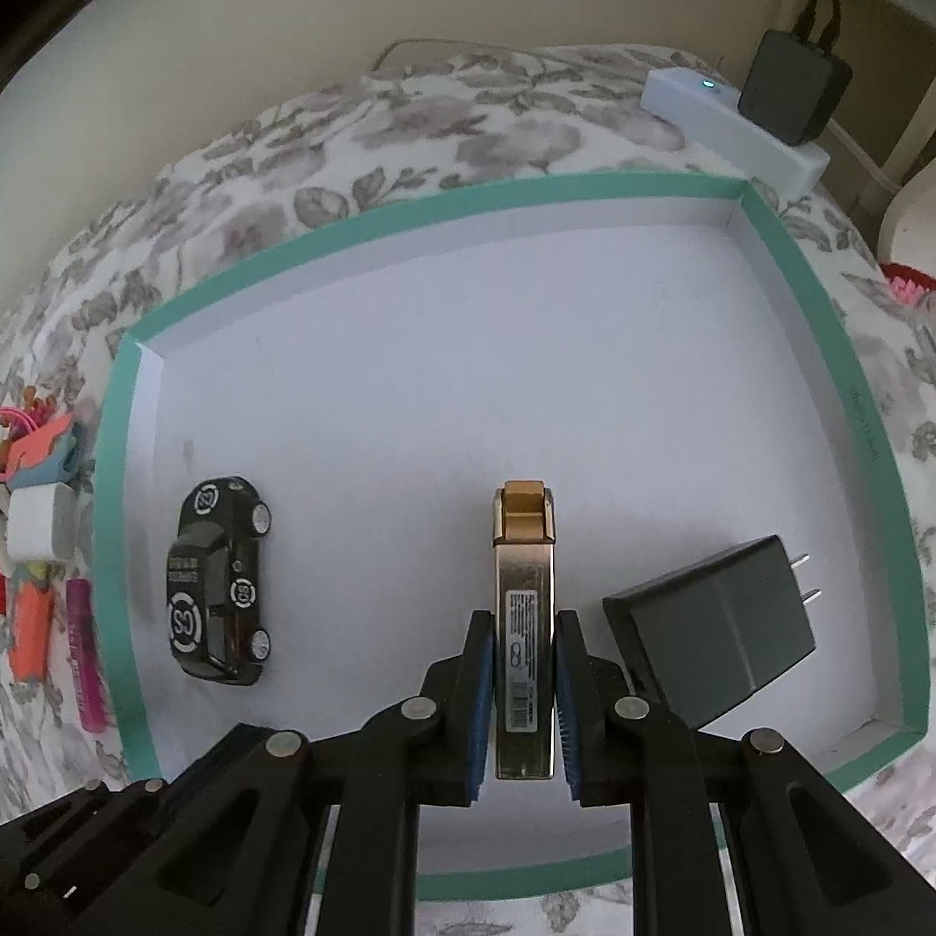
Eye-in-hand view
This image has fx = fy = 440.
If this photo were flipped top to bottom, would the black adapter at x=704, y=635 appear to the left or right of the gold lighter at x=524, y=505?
right
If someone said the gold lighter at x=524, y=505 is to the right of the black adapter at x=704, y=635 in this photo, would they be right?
no
